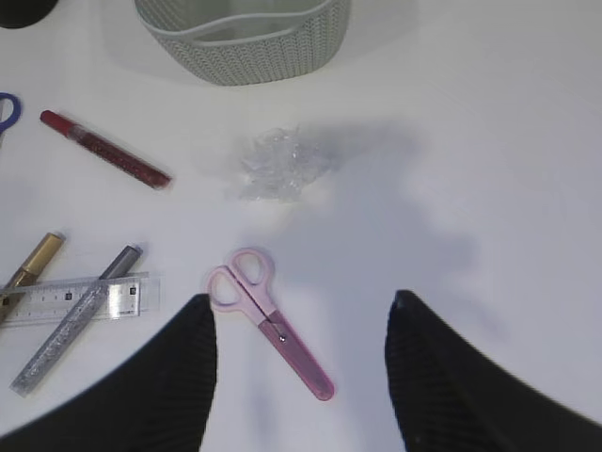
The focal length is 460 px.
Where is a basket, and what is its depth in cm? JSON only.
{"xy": [245, 42], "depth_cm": 31.6}
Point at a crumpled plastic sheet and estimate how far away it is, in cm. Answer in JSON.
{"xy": [277, 165], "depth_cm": 37.1}
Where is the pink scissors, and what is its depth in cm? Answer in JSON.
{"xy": [271, 323], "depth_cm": 33.4}
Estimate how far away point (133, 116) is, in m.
0.399
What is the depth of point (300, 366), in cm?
32.4
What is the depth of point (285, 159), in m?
0.371
